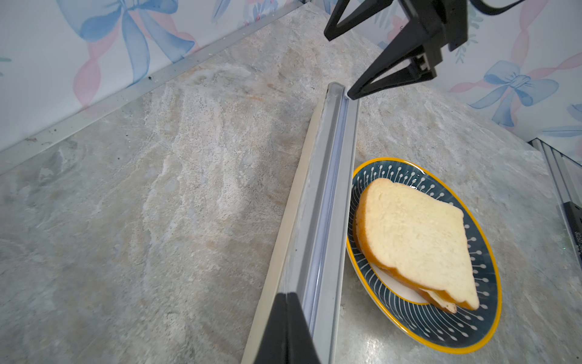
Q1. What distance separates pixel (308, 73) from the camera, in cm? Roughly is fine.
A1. 39cm

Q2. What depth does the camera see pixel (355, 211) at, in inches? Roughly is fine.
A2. 10in

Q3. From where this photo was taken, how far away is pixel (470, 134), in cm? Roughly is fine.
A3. 46cm

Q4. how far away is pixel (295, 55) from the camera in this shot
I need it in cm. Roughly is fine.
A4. 41cm

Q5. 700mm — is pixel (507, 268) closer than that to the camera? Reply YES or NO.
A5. YES

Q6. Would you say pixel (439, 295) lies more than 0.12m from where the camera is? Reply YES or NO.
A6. YES

